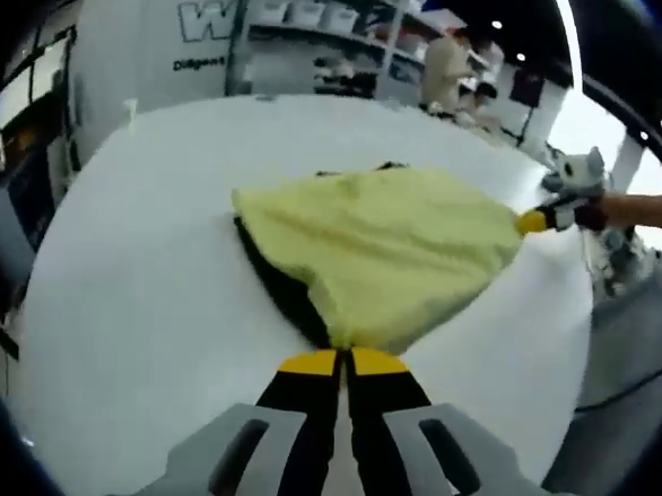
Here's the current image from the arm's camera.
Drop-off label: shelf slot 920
<question>How far away from the viewer does the pale yellow cloth garment at pixel 380,249 sit, in cm? Reply in plain English.</question>
<answer>It's about 20.6 centimeters away.</answer>
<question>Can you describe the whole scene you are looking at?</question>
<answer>Your gripper is over a white table, close to a pale yellow cloth with something dark under it. Another gripper reaches in from the right to the cloth's far corner. Shelves and a few people are in the background.</answer>
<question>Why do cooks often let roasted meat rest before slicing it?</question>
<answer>Resting helps the meat keep more of its juices when it is cut.</answer>
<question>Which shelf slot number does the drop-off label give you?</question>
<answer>The label gives shelf slot 920.</answer>
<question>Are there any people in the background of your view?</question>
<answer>Yes, there are people in the background on the right.</answer>
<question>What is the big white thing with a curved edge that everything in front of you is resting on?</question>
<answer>A white table.</answer>
